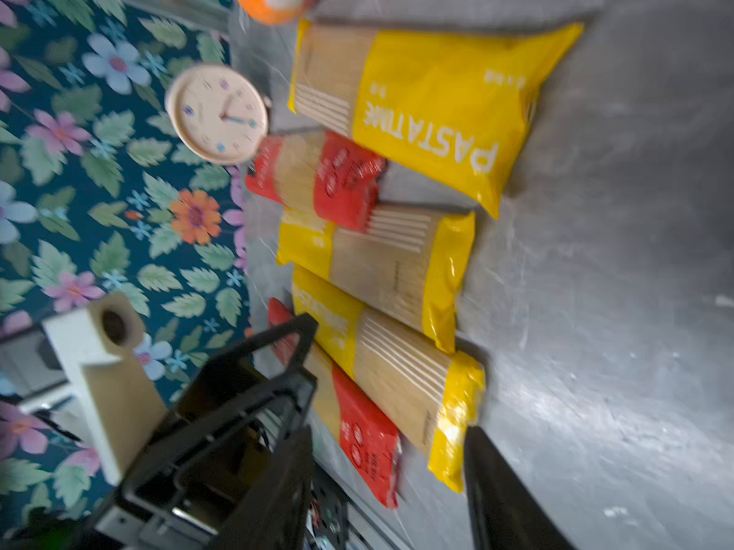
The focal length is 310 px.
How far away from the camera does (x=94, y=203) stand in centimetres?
57.0

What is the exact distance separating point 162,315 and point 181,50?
502 millimetres

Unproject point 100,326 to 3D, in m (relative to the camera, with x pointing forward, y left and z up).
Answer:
(0.167, 0.136, -0.024)

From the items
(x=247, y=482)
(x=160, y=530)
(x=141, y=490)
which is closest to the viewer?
(x=160, y=530)

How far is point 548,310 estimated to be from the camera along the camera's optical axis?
17.3cm

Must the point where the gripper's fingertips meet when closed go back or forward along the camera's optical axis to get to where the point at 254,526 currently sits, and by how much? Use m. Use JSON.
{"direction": "back", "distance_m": 0.034}

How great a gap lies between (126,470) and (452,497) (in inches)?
8.55

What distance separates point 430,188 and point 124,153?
0.627m

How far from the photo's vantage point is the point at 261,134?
488 mm

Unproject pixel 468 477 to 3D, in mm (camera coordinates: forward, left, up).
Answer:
(89, -30, -55)

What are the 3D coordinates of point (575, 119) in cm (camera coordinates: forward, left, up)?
(15.3, -11.0, 7.7)

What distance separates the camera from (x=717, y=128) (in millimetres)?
113

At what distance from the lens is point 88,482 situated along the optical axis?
57.4 cm

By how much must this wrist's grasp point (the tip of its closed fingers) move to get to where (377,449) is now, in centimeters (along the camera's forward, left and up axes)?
(18.2, -0.6, -9.7)

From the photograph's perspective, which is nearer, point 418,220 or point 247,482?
point 247,482

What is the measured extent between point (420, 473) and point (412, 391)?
0.087 m

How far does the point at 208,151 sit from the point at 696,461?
569 millimetres

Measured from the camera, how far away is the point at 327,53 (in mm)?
289

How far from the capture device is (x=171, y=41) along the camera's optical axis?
2.055ft

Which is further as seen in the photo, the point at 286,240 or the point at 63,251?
the point at 63,251

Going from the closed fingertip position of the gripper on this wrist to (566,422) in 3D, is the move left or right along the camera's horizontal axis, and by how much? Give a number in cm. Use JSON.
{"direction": "right", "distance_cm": 10.9}

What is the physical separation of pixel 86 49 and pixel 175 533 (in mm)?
786

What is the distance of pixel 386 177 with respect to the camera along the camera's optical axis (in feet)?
0.907

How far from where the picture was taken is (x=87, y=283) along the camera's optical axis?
1.866ft

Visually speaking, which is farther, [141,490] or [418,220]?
[418,220]

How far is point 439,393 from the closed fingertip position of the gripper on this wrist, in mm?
131

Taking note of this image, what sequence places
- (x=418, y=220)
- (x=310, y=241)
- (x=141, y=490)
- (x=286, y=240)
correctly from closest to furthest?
(x=141, y=490)
(x=418, y=220)
(x=310, y=241)
(x=286, y=240)
